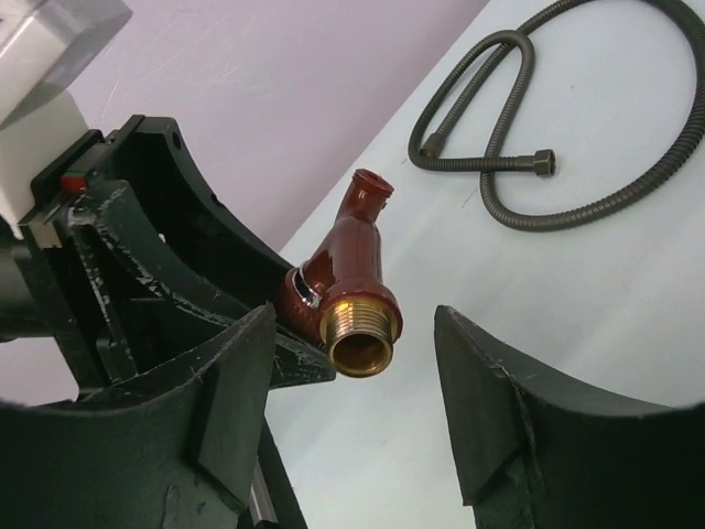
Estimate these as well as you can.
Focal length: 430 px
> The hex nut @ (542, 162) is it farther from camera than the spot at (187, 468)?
yes
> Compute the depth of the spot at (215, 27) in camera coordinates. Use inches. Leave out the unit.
20.9
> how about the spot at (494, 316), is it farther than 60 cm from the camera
no
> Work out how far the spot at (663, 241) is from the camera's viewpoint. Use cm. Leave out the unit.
28.3
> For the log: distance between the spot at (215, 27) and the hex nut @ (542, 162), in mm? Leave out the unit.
429
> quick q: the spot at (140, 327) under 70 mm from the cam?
no
